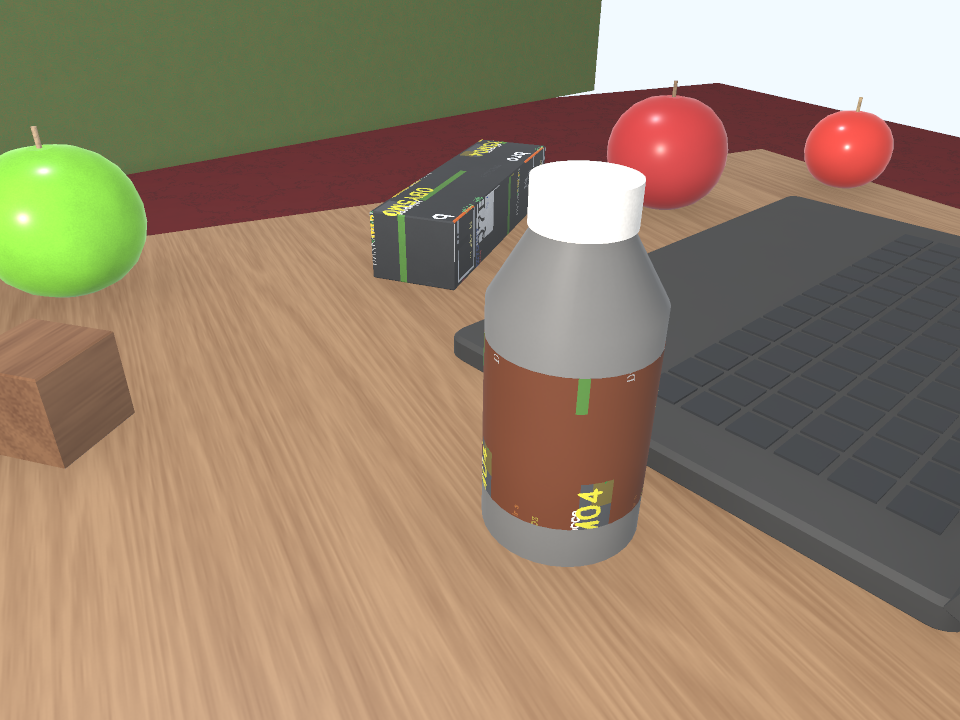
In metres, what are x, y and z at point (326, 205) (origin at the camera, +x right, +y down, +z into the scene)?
(-0.657, -0.662, 3.157)

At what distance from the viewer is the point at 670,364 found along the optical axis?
30.8cm

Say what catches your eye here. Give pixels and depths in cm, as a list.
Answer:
- box (453,215): 38.8 cm
- block (59,391): 25.4 cm

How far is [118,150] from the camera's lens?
136.17 inches

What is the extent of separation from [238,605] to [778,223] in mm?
392

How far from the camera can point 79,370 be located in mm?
262

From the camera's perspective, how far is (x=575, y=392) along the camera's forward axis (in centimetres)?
19.3

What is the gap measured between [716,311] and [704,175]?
16.6cm

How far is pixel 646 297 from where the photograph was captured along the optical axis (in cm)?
19.2

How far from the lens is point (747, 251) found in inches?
16.57

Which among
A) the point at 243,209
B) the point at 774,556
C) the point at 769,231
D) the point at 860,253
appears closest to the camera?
the point at 774,556

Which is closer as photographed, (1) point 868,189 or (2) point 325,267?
(2) point 325,267

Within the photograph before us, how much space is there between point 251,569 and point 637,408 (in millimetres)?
124

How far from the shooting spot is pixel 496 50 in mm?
4798

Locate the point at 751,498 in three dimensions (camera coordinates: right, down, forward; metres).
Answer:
(0.087, 0.044, 0.237)

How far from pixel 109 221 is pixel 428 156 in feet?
12.001

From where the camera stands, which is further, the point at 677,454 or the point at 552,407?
the point at 677,454

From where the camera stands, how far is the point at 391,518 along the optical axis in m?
0.243
